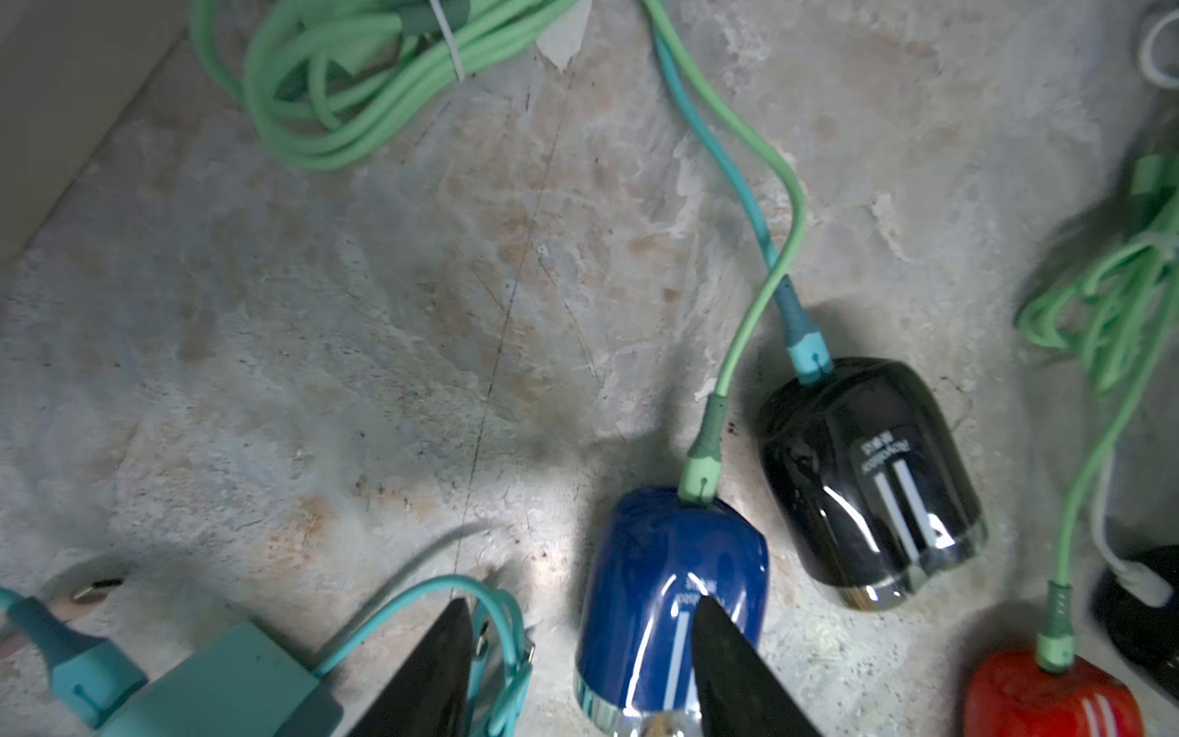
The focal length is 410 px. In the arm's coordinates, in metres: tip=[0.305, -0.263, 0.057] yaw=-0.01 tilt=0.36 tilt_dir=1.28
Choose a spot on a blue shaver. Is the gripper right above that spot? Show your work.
Blue shaver: at (665, 573)
Going straight down, the gripper lands at: (566, 509)
Gap right in the image ~ 0.028 m
Gap up in the image ~ -0.009 m
Image right, in the arm's axes = (cos(yaw), sin(yaw)) = (cos(-0.01), sin(-0.01)) = (1.000, -0.010)
Image up, in the arm's axes = (-sin(yaw), cos(yaw)) = (0.010, 1.000)
Move = gap right * image right + gap up * image up = 0.028 * (1.000, -0.010) + (-0.009) * (0.010, 1.000) = (0.028, -0.009) m
Target = tip + move = (0.305, -0.263) + (0.028, -0.009) = (0.333, -0.272) m
Distance to move = sqrt(0.028**2 + (-0.009)**2) = 0.029 m
Lined up (within 0.02 m)? 0.029 >= 0.02, so no
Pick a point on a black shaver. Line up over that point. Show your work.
Black shaver: at (861, 472)
Going straight down, the gripper lands at: (566, 509)
Gap right in the image ~ 0.087 m
Gap up in the image ~ 0.019 m
Image right, in the arm's axes = (cos(yaw), sin(yaw)) = (cos(-0.01), sin(-0.01)) = (1.000, -0.010)
Image up, in the arm's axes = (-sin(yaw), cos(yaw)) = (0.010, 1.000)
Move = gap right * image right + gap up * image up = 0.087 * (1.000, -0.010) + 0.019 * (0.010, 1.000) = (0.087, 0.018) m
Target = tip + move = (0.305, -0.263) + (0.087, 0.018) = (0.392, -0.245) m
Distance to move = sqrt(0.087**2 + 0.018**2) = 0.089 m
Lined up to begin with (within 0.02 m)? 0.089 >= 0.02, so no
